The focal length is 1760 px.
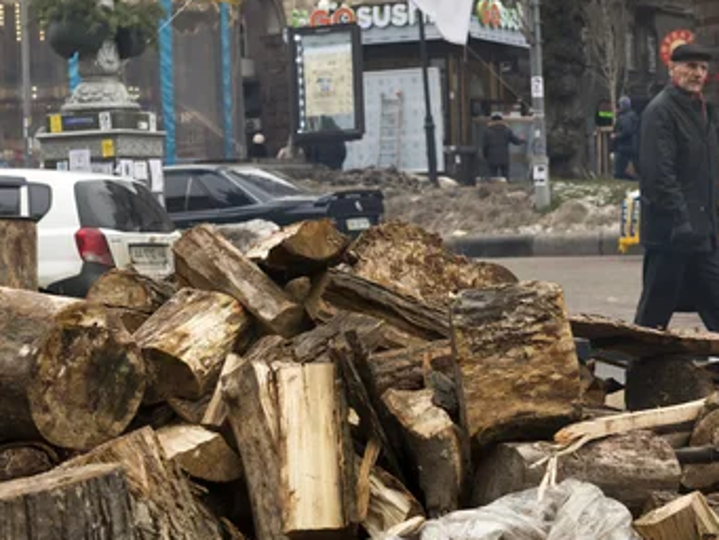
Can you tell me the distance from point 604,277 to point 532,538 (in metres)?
15.6

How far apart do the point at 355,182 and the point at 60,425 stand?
29.3 m

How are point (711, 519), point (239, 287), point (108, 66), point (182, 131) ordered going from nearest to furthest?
point (711, 519), point (239, 287), point (108, 66), point (182, 131)

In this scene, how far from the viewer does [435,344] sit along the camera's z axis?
18.8 ft

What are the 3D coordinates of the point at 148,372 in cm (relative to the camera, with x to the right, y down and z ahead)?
(-62, 30, 515)

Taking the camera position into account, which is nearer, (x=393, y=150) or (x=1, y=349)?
(x=1, y=349)

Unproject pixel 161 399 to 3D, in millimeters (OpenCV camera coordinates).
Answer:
(-593, 387, 5266)

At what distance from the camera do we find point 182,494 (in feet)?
15.1

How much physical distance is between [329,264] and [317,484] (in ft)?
4.67

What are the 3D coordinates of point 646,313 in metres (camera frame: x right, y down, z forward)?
(1.53, 0.23, 9.39)

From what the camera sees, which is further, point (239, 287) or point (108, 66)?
point (108, 66)

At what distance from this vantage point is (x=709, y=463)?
209 inches

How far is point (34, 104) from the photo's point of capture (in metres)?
35.8

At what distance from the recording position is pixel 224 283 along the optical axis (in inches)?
228

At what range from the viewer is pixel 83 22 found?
21.2 meters

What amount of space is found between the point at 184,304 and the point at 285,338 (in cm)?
34

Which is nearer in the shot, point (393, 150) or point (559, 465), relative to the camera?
point (559, 465)

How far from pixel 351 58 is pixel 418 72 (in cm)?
208

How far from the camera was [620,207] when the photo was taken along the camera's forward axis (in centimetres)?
2625

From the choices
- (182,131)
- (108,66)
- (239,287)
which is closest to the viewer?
(239,287)

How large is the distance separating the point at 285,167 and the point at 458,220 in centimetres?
934

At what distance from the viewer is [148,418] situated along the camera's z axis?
525 cm

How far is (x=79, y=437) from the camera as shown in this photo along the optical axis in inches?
193
